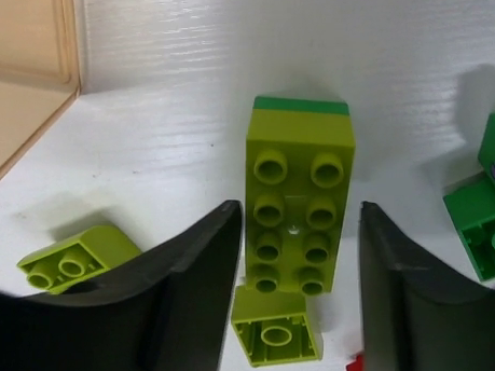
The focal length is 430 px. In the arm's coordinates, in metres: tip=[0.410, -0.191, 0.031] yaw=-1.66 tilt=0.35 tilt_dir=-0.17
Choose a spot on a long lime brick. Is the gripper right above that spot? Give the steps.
Long lime brick: pixel (299, 166)
Spot straight below the gripper: (291, 211)
Gap right in the image ≈ 0.003 m
Gap up in the image ≈ 0.025 m
Image right, in the arm's axes = (cos(yaw), sin(yaw)) = (cos(-1.66), sin(-1.66)) = (-0.089, -0.996)
Image up, in the arm's axes = (-sin(yaw), cos(yaw)) = (0.996, -0.089)
Move = gap right × image right + gap up × image up = 0.003 × (-0.089, -0.996) + 0.025 × (0.996, -0.089) = (0.025, -0.005) m
New position = tip + move = (0.410, -0.191) + (0.025, -0.005) = (0.435, -0.196) m
Length of the move = √(0.025² + (-0.005)²) = 0.025 m
Lined up (within 0.02 m)? 0.025 ≥ 0.02, so no
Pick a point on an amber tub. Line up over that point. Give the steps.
Amber tub: pixel (12, 21)
Spot straight below the gripper: (291, 211)
Gap right in the image ≈ -0.084 m
Gap up in the image ≈ 0.063 m
Image right, in the arm's axes = (cos(yaw), sin(yaw)) = (cos(-1.66), sin(-1.66)) = (-0.089, -0.996)
Image up, in the arm's axes = (-sin(yaw), cos(yaw)) = (0.996, -0.089)
Move = gap right × image right + gap up × image up = -0.084 × (-0.089, -0.996) + 0.063 × (0.996, -0.089) = (0.070, 0.078) m
New position = tip + move = (0.410, -0.191) + (0.070, 0.078) = (0.480, -0.113) m
Length of the move = √(0.070² + 0.078²) = 0.105 m
Lined up already (within 0.02 m)? 0.105 ≥ 0.02, so no
